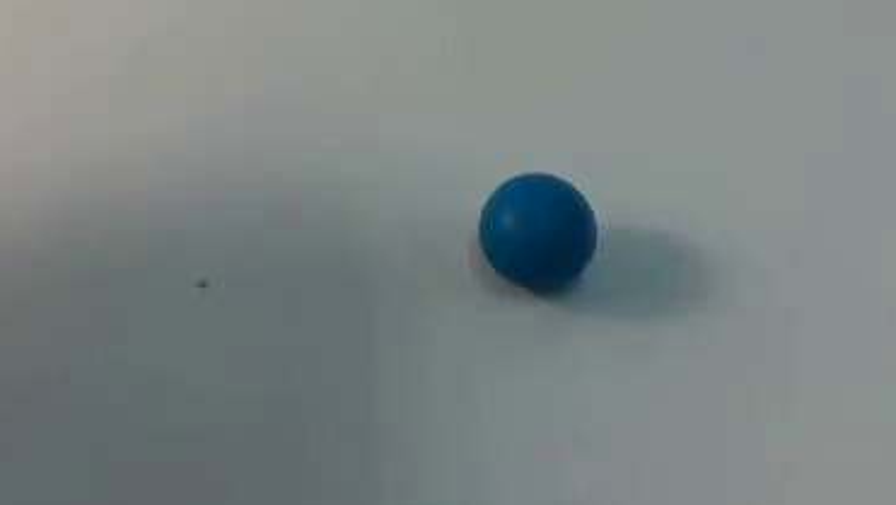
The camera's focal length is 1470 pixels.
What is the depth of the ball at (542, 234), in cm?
53.6
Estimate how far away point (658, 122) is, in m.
0.618
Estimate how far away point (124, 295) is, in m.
0.571
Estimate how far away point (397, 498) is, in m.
0.505
